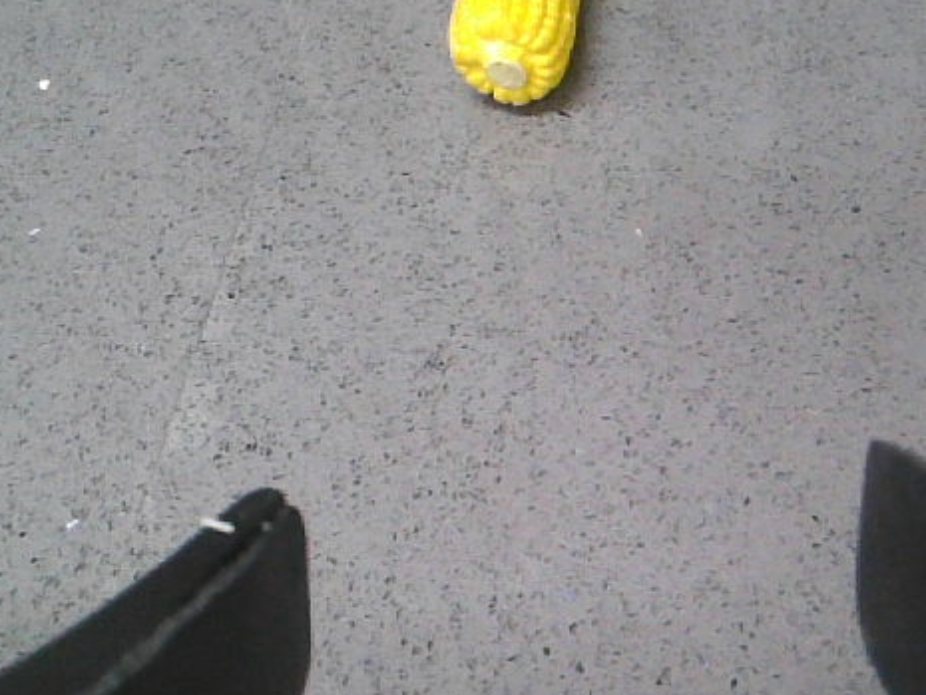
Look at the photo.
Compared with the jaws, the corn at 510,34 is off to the left.
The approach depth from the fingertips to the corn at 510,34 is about 30.1cm.
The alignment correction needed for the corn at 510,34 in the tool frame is 2.8cm left and 2.7cm up.
